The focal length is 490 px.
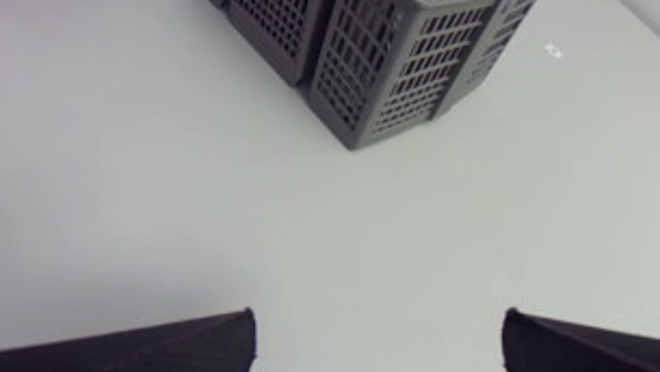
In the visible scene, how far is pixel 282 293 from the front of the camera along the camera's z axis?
245 millimetres

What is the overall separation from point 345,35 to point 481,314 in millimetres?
173

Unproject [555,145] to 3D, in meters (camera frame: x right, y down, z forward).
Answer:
(0.174, -0.032, 0.355)

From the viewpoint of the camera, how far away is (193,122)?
29.3 cm

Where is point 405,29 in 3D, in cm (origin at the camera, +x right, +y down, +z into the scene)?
(3.5, -7.5, 22.3)

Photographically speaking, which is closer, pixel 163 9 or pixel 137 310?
pixel 137 310

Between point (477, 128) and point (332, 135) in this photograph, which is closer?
point (332, 135)

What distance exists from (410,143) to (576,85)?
0.210 m

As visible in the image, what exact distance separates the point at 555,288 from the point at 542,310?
0.79 inches

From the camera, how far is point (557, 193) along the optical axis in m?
0.327

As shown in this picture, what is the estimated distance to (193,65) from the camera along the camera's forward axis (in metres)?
0.320

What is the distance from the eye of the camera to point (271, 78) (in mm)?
327

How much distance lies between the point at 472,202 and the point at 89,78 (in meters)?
0.264

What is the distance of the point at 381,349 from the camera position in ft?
0.784

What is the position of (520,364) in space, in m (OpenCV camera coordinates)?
(0.040, 0.038, 0.094)

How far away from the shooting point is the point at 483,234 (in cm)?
29.3

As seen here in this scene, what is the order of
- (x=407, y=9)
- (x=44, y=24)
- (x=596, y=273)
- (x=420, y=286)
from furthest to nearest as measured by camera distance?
(x=44, y=24)
(x=596, y=273)
(x=420, y=286)
(x=407, y=9)

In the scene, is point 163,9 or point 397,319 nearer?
point 397,319

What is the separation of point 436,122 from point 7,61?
1.025 feet

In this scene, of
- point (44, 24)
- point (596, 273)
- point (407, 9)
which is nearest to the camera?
point (407, 9)

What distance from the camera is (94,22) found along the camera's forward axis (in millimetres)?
325

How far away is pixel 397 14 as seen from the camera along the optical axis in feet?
0.733

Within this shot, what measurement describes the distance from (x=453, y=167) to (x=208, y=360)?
256 millimetres
